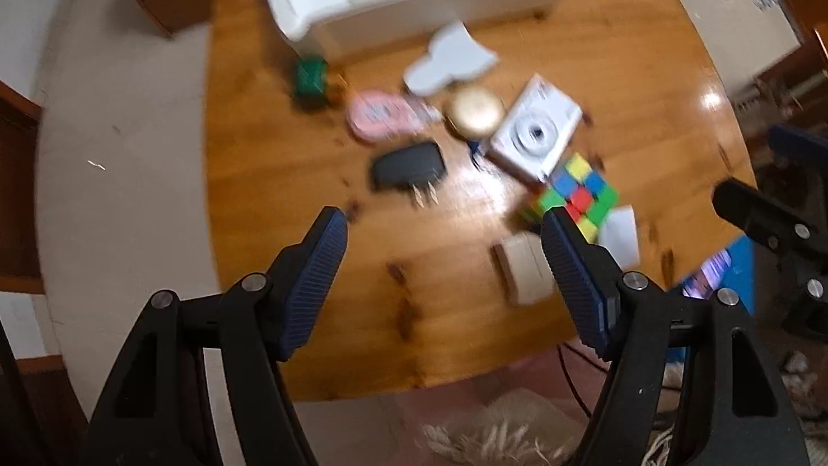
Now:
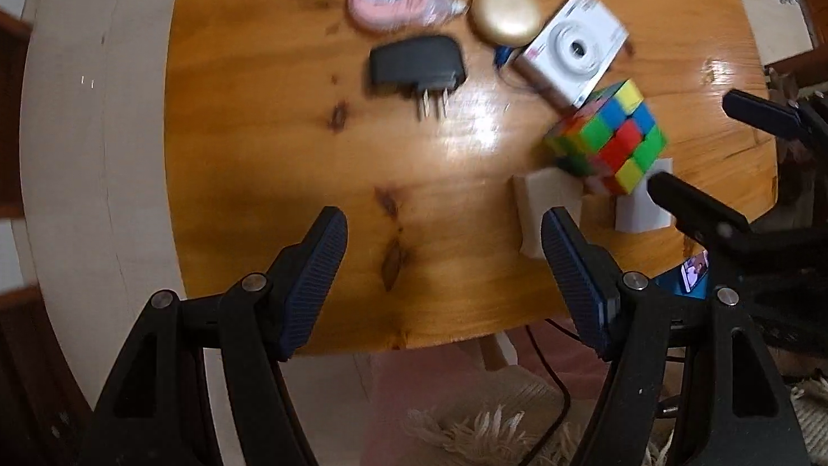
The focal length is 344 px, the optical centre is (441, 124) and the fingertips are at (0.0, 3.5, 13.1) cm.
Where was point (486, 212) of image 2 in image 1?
[476, 273]
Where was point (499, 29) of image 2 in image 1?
[469, 127]
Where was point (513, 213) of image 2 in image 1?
[498, 272]
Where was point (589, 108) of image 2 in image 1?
[550, 181]
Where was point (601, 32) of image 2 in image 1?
[556, 114]
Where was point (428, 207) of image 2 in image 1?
[429, 274]
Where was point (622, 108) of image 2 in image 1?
[574, 178]
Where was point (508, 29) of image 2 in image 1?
[476, 126]
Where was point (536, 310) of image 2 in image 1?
[530, 345]
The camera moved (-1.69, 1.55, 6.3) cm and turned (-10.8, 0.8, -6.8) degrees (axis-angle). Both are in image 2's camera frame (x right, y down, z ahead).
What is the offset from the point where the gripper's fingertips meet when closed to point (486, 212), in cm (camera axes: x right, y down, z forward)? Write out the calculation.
Same point in image 1: (476, 273)
Lens distortion: small
With the camera's turn undone = (476, 273) rotated by (10.8, -0.8, 6.8) degrees = (456, 204)
Shift in x = 456 - 486 = -30 px
Pixels from centre = 456 - 441 = 15 px
Depth = (focal length * move right - pixels from centre * move ahead) / shift = (344 * (-1.69) - 15 * 6.3) / (-30) = (-581.36 - 94.5) / (-30) = -675.86 / (-30) = 22.5 cm
Right of the camera ≈ 3.0 cm
Down from the camera ≈ 5.9 cm
Offset = (right, down, depth) - fingertips = (3.0, 5.9, 22.5) - (0.0, 3.5, 13.1) = (3.0, 2.4, 9.4) cm
Would closing now pinch that exact spot? no
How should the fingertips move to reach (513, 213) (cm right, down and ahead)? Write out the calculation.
Same point in image 1: (498, 272)
Lens distortion: small
With the camera's turn undone = (498, 272) rotated by (10.8, -0.8, 6.8) degrees = (477, 205)
Shift in x = 477 - 513 = -36 px
Pixels from centre = 477 - 441 = 36 px
Depth = (focal length * move right - pixels from centre * move ahead) / shift = (344 * (-1.69) - 36 * 6.3) / (-36) = (-581.36 - 226.8) / (-36) = -808.16 / (-36) = 22.4 cm
Right of the camera ≈ 4.9 cm
Down from the camera ≈ 6.0 cm
Offset = (right, down, depth) - fingertips = (4.9, 6.0, 22.4) - (0.0, 3.5, 13.1) = (4.9, 2.5, 9.3) cm
Would closing now pinch that exact spot? no
